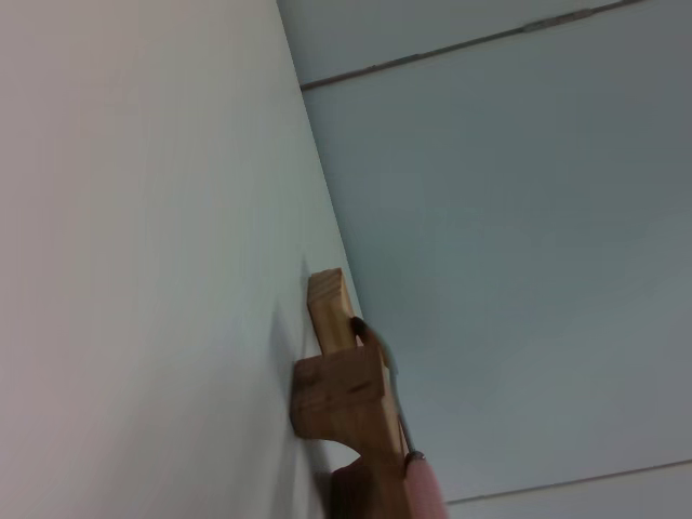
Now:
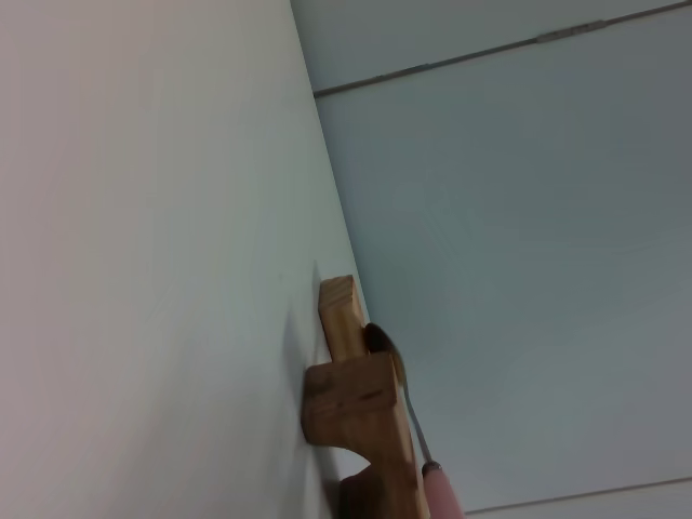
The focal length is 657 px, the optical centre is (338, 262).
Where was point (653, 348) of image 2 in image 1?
[643, 335]
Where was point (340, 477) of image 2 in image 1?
[331, 469]
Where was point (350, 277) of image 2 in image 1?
[339, 270]
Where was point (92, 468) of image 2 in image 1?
[71, 469]
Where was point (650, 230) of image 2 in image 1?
[638, 218]
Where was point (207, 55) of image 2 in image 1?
[187, 51]
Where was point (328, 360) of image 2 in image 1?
[317, 353]
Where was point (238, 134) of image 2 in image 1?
[221, 130]
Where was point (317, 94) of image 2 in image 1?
[304, 87]
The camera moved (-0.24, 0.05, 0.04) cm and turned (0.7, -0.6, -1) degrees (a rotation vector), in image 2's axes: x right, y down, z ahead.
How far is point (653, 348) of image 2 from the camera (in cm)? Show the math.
Same point in image 1: (643, 335)
Lens distortion: small
Corrected for the turn = (643, 335) rotated by (-0.7, 0.6, 1) degrees = (650, 349)
Shift in x = 650 − 653 = -3 px, too small to triangulate
Estimated depth ≈ 53.5 cm
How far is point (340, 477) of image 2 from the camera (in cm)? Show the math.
Same point in image 1: (331, 469)
Lens distortion: small
Corrected for the turn = (331, 469) rotated by (-0.7, 0.6, 1) degrees = (334, 478)
Shift in x = 334 − 340 = -6 px, too small to triangulate
Estimated depth ≈ 24.5 cm
